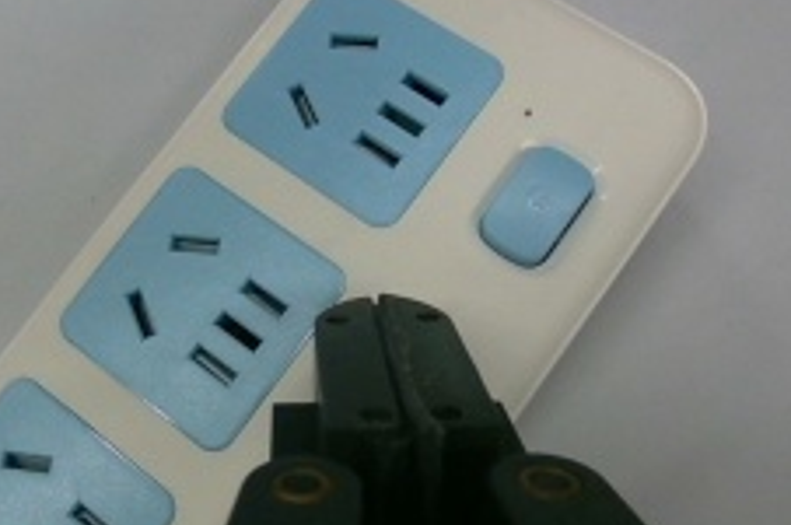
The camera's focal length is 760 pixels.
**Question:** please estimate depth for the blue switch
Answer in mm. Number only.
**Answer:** 114

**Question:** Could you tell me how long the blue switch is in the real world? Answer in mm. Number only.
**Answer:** 18

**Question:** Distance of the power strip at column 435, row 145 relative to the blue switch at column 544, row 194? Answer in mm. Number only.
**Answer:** 18

